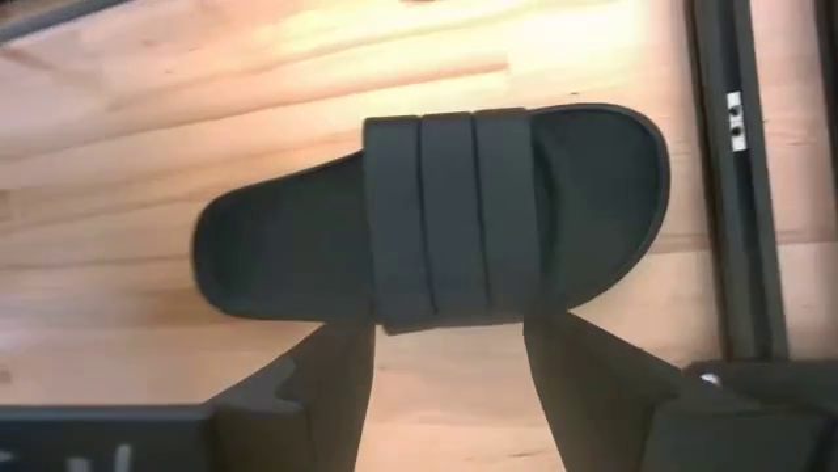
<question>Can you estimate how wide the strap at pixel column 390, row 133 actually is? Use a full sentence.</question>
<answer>The span of the strap at pixel column 390, row 133 from edge to edge is 2.4 centimeters.</answer>
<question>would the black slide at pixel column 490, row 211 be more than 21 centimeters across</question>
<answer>Nope</answer>
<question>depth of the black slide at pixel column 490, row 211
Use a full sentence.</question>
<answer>The black slide at pixel column 490, row 211 is at a depth of 19.6 centimeters.</answer>
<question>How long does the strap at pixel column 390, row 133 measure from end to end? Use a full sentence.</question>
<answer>Measured along its longest side, the strap at pixel column 390, row 133 is about 9.9 centimeters.</answer>
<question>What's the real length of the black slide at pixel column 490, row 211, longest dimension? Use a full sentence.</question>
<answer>The length of the black slide at pixel column 490, row 211 is about 27.0 centimeters.</answer>
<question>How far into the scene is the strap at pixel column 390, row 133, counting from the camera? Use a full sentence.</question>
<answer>The picture puts the strap at pixel column 390, row 133 at a depth of 20.0 centimeters.</answer>
